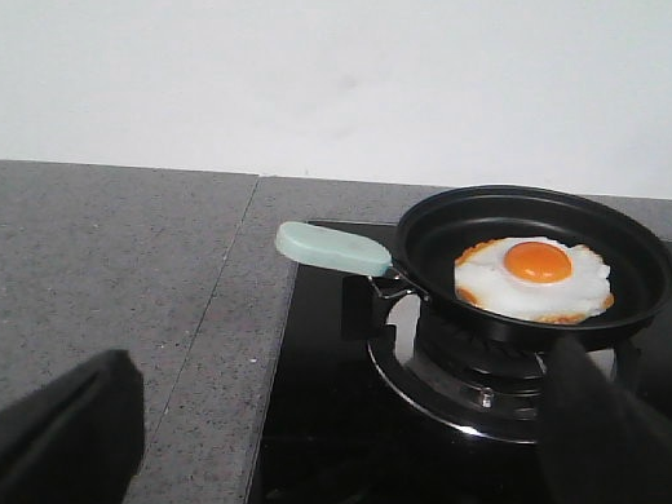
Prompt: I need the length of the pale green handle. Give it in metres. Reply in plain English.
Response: Somewhere around 0.063 m.

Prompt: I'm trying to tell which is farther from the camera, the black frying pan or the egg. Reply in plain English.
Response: The more distant is the black frying pan.

